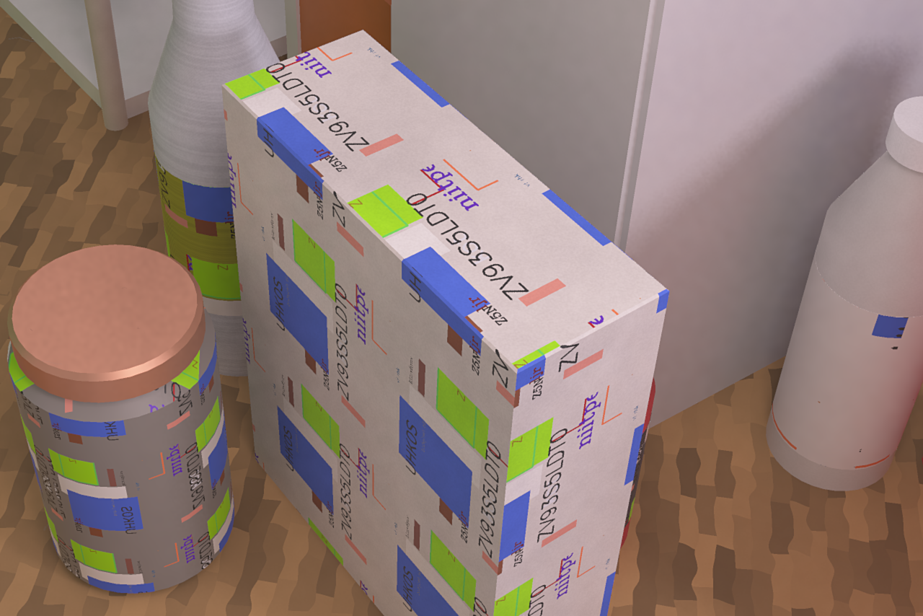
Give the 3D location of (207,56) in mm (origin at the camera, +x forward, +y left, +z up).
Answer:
(584, 99, 98)

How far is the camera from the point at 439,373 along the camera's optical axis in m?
0.470

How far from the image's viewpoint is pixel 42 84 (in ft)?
2.778

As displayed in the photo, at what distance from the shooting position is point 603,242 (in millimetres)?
467

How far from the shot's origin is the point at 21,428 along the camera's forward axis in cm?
67.0

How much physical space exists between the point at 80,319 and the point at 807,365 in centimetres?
29.6

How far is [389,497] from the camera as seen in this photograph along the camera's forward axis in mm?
549

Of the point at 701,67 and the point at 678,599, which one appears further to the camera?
the point at 678,599

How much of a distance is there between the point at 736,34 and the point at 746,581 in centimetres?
23.2

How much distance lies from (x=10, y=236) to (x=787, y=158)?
39.0 centimetres

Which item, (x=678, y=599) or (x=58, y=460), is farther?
(x=678, y=599)

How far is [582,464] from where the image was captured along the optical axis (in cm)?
48.8

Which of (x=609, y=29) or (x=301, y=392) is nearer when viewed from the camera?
(x=609, y=29)

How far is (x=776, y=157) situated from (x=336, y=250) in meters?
0.203

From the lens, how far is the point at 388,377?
1.654ft

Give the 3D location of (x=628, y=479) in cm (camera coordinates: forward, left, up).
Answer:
(51.6, -5.7, -5.9)

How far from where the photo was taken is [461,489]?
0.493 metres

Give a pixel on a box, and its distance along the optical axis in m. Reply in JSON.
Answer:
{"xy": [433, 342], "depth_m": 0.465}
